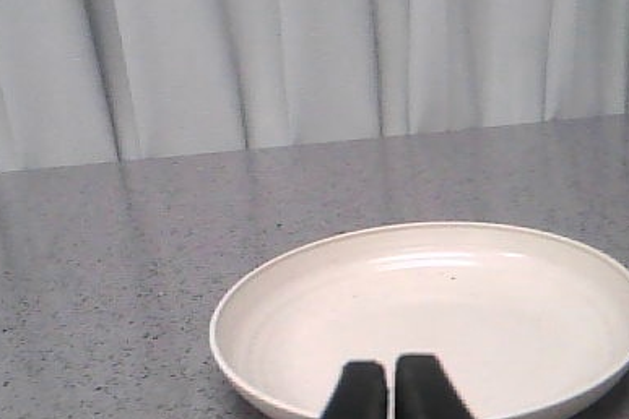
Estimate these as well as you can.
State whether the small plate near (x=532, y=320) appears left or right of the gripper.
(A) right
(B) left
(A)
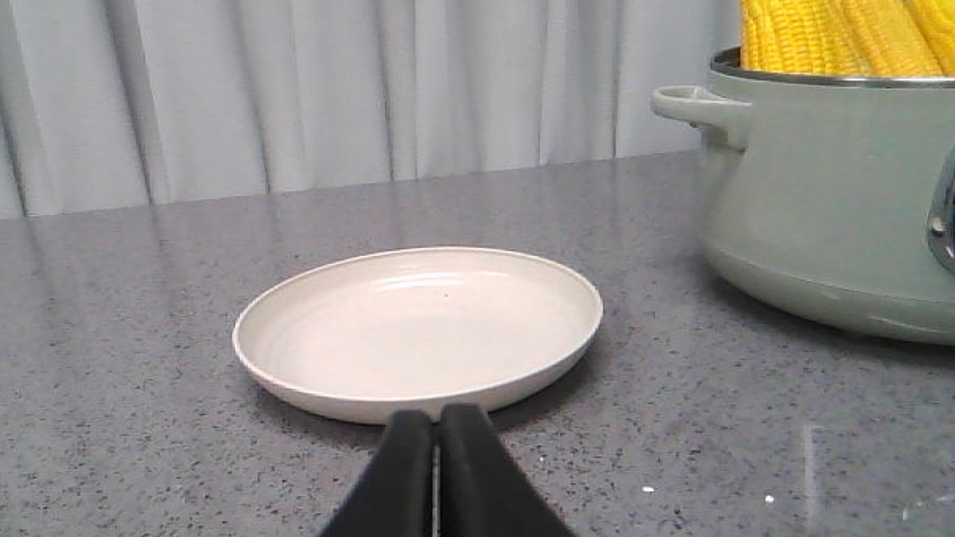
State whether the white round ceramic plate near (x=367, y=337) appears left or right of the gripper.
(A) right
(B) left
(B)
